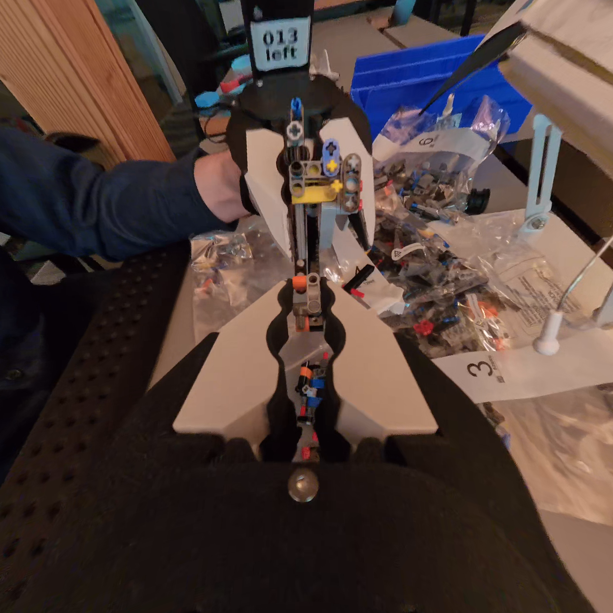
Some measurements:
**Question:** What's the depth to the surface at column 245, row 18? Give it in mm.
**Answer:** about 161 millimeters

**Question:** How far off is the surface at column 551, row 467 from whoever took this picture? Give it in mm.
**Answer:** about 182 millimeters

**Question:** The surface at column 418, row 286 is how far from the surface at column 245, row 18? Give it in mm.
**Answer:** about 235 millimeters

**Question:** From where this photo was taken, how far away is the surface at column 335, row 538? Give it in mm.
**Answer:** about 43 millimeters

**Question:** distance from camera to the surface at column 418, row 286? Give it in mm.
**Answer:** about 249 millimeters

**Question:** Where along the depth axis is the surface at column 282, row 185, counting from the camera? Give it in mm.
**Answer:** about 151 millimeters

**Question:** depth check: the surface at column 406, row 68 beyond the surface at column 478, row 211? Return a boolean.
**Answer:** true

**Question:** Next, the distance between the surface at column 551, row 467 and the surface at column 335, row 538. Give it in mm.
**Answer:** about 231 millimeters

